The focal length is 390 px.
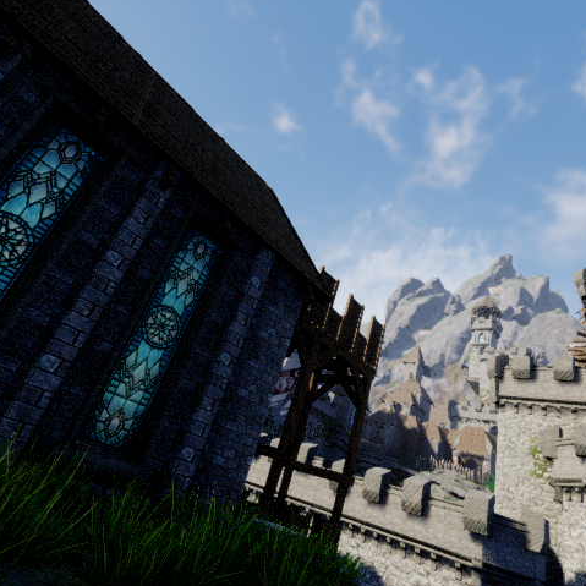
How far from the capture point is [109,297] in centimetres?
686

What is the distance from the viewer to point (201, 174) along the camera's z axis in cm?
866

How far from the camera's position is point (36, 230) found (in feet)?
21.5

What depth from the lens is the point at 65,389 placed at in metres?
6.48

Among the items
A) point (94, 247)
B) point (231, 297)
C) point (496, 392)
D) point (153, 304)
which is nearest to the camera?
point (94, 247)

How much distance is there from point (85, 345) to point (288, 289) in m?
5.32

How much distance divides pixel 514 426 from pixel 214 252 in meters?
31.8

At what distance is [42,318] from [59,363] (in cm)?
77

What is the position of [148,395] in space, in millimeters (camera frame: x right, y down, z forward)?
(-2760, 1959, 7711)

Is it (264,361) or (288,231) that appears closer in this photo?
(264,361)

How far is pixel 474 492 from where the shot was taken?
944 inches

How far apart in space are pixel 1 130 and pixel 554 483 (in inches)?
1340

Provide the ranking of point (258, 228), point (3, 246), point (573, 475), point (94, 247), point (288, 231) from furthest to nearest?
point (573, 475) > point (288, 231) > point (258, 228) > point (94, 247) > point (3, 246)

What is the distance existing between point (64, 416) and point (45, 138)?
4.63 m

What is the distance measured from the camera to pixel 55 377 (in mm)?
6188

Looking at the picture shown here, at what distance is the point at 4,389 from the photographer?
5908mm

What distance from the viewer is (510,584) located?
22.1 m

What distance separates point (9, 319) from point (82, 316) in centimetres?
95

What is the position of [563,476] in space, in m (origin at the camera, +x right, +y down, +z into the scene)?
(18.00, 12.16, 25.84)

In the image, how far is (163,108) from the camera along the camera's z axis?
29.7ft

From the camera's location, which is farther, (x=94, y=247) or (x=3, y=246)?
(x=94, y=247)

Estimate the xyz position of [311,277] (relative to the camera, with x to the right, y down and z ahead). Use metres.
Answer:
(0.53, -0.46, 10.91)

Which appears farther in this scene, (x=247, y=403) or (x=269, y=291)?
(x=269, y=291)
